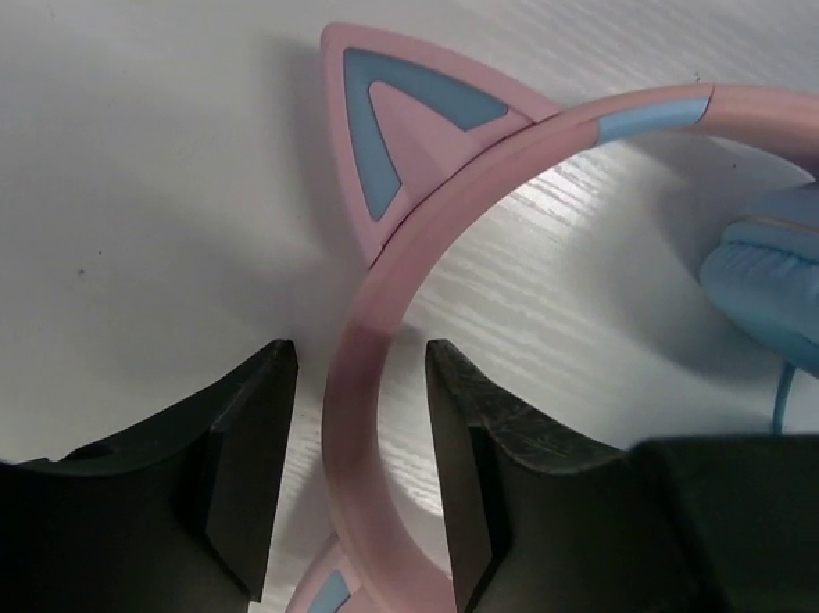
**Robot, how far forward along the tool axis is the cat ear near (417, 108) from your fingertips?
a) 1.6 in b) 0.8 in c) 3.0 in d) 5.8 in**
b

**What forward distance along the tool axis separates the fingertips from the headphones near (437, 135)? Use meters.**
0.017 m

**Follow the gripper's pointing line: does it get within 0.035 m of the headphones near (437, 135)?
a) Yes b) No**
b

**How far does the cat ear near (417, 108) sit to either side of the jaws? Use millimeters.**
Right by 14 mm

